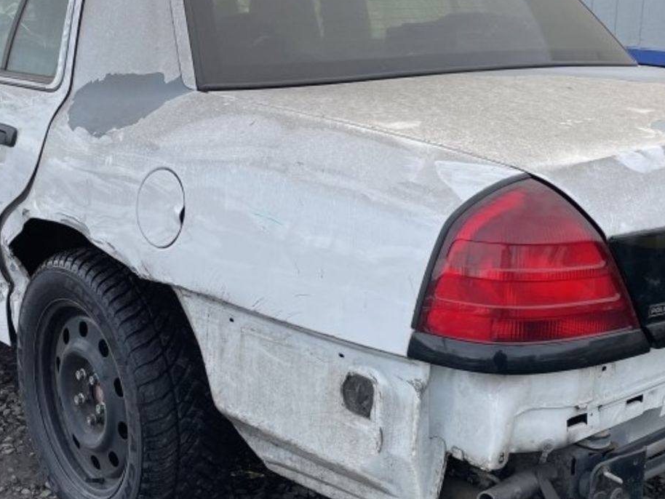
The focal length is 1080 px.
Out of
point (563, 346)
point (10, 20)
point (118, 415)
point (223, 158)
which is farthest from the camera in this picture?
point (10, 20)

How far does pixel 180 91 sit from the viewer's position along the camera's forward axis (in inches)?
103

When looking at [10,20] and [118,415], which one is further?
[10,20]

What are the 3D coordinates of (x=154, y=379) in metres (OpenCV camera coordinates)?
(-0.42, 0.31, 2.57)

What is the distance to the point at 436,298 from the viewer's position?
198 cm

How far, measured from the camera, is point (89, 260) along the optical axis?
9.14ft

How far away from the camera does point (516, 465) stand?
6.97ft

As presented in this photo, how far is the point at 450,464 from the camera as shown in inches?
85.0

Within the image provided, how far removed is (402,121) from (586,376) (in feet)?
2.19

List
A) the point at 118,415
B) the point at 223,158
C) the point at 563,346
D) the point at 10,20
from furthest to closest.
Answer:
the point at 10,20 → the point at 118,415 → the point at 223,158 → the point at 563,346

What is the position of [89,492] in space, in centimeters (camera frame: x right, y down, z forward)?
(-65, 65, 292)

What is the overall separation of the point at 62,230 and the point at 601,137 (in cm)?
150

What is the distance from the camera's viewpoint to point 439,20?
125 inches

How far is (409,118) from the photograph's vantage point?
92.3 inches

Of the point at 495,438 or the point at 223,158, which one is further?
the point at 223,158

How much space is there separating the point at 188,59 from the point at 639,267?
1226 mm

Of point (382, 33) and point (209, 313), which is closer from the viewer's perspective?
point (209, 313)

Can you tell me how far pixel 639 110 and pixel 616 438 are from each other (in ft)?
2.66

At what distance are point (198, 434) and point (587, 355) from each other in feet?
3.41

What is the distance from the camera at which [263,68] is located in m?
2.69

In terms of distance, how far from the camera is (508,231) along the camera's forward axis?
1959 millimetres

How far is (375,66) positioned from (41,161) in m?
0.91

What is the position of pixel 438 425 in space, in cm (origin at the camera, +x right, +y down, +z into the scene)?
(20, 33, 205)
